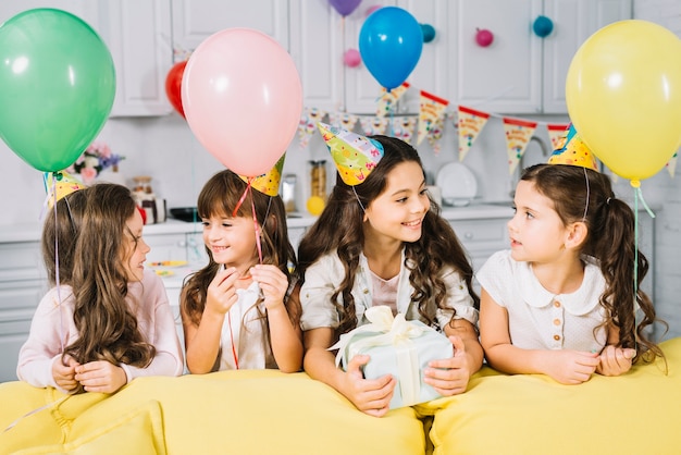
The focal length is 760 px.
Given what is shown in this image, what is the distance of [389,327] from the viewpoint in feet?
4.90

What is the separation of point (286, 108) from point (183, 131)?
264 cm

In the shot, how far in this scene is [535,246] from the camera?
5.63 feet

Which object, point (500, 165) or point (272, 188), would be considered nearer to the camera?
point (272, 188)

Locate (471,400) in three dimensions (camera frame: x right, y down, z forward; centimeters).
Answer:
(24, 32, 140)

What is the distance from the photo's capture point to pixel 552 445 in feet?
4.30

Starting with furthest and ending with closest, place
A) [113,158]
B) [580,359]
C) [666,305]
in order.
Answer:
[666,305] > [113,158] > [580,359]

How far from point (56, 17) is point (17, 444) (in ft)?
2.69

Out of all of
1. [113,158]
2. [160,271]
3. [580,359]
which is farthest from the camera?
[113,158]

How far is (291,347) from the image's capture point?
5.63 feet

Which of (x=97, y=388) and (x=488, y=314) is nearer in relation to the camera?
(x=97, y=388)

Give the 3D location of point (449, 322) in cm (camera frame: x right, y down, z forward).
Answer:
(26, 23, 183)

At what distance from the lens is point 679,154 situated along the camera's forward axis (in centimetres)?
438

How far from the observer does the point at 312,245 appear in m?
1.94

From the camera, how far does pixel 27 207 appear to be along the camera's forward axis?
3.85 meters

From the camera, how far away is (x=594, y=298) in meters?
1.72

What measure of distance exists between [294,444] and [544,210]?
806 millimetres

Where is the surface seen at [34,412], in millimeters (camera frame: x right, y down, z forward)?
(-571, 344, 1416)

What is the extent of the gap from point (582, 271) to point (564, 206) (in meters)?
0.18

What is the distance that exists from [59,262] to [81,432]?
1.47 feet

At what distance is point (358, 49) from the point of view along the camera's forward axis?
398cm

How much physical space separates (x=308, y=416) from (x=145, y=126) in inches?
117

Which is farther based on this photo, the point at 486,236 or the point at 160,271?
the point at 486,236
